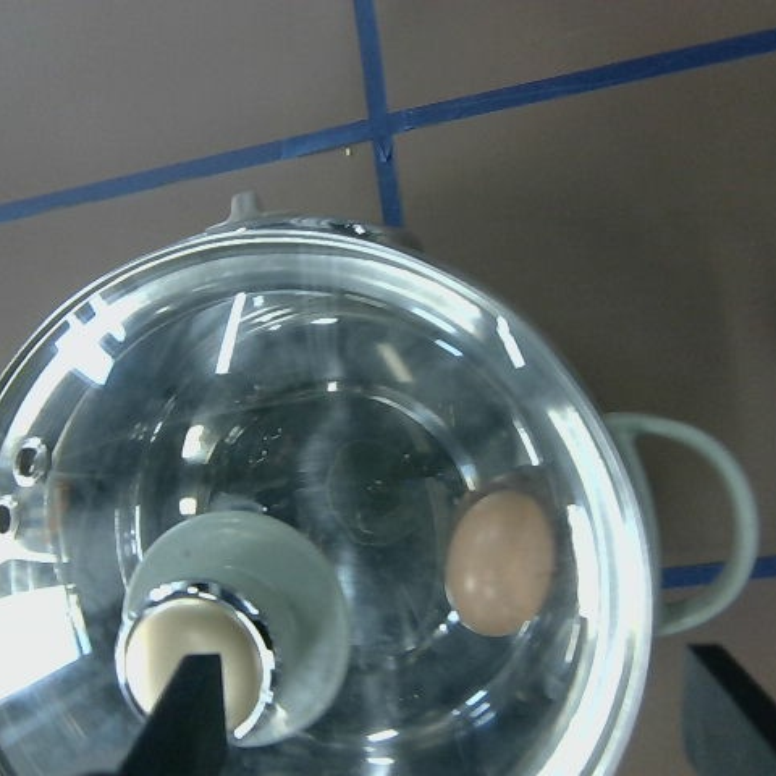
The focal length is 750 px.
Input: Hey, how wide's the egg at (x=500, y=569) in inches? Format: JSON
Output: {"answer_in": 1.7}
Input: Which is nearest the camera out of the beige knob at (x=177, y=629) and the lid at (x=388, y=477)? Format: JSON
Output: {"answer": "beige knob"}
